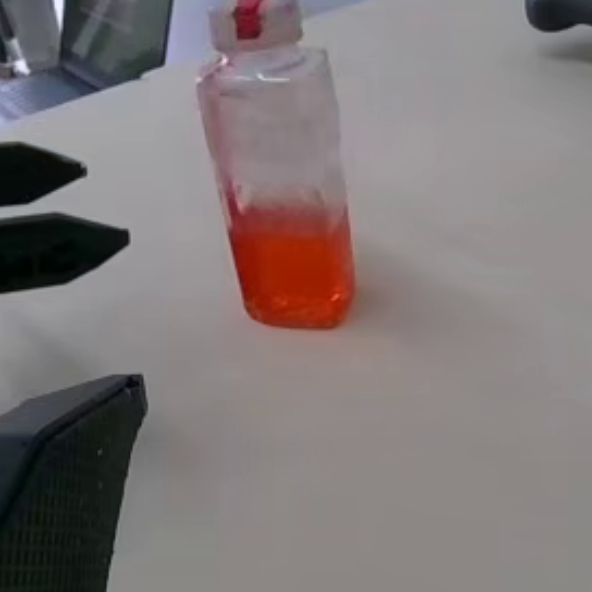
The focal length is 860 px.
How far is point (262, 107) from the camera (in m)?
0.374
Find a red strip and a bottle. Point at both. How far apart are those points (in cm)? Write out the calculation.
Red strip: pixel (251, 5), depth ~ 36.3 cm
Bottle: pixel (268, 107), depth ~ 37.5 cm
Offset in the image plane ~ 4.1 cm
Depth offset = 37.5 - 36.3 = 1.2 cm
Total distance = sqrt(offset in the image plane**2 + depth offset**2) = sqrt(4.1**2 + 1.2**2) = 4.3 cm
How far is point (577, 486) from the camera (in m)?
0.328
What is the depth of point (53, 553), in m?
0.074
